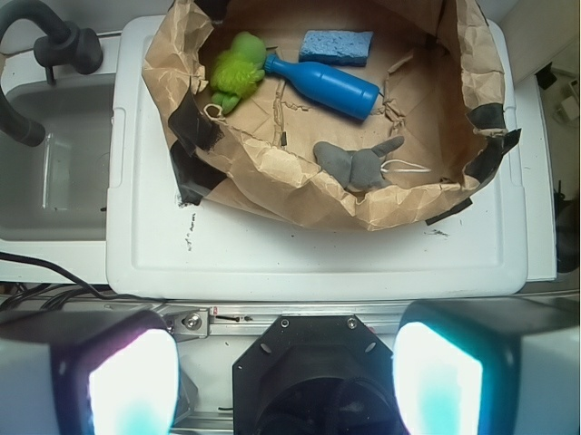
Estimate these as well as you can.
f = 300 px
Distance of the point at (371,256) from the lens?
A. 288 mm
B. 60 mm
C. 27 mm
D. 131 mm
A.
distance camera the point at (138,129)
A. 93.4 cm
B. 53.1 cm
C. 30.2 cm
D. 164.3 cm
C.
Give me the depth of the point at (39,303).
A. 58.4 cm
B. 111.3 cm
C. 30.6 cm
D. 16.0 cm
C.
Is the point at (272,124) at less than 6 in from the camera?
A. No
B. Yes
A.
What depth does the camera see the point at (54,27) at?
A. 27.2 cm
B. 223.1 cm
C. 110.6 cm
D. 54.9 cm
A.
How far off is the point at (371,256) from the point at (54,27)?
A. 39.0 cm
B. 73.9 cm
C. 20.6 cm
A.
